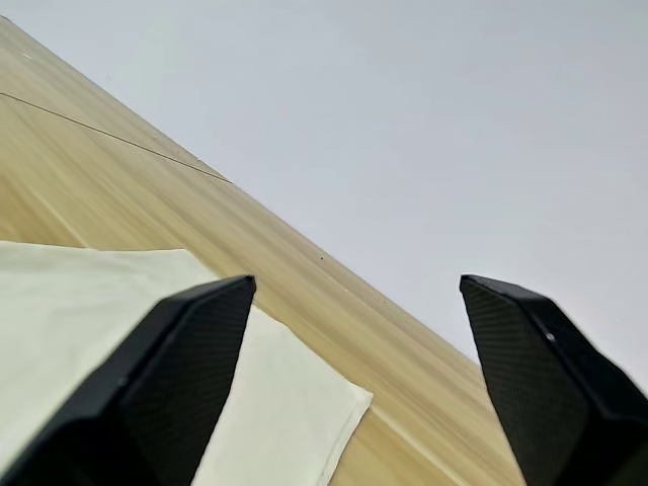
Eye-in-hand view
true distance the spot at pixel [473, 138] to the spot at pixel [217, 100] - 51.1 cm.
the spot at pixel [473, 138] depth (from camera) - 52.1 cm.
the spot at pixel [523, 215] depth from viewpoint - 51.2 cm.
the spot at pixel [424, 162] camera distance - 54.7 cm.
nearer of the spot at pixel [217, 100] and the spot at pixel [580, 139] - The spot at pixel [580, 139].
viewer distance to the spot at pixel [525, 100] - 49.7 cm.
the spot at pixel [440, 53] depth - 52.0 cm.
